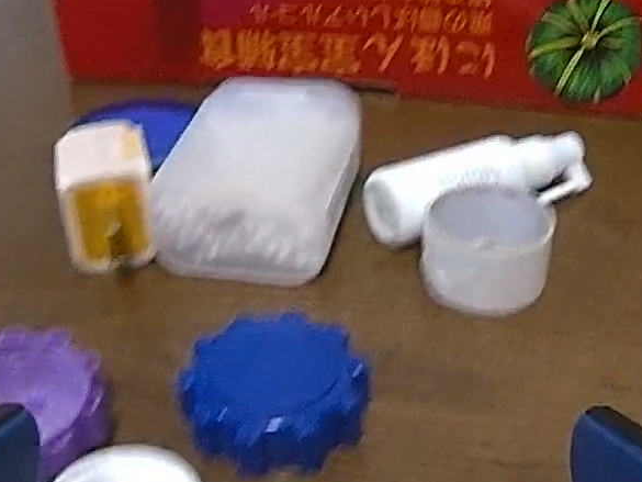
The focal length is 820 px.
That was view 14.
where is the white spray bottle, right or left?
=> right
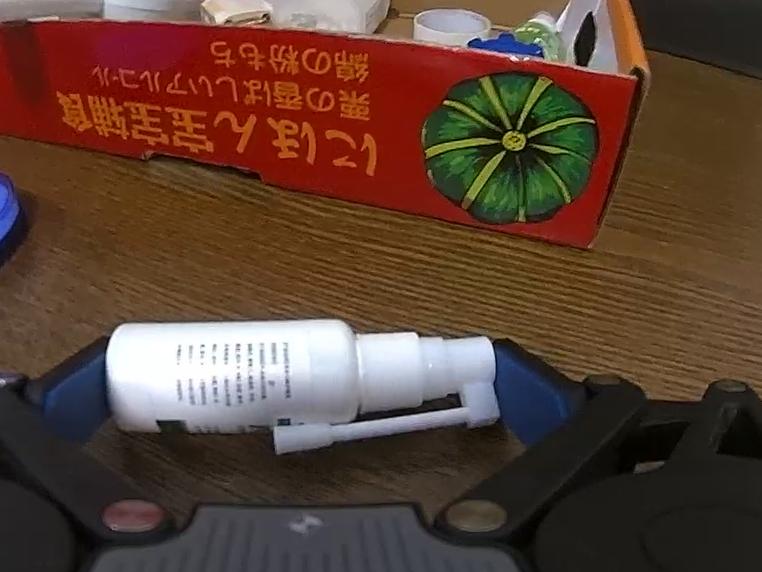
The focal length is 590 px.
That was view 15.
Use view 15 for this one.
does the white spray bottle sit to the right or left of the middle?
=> left
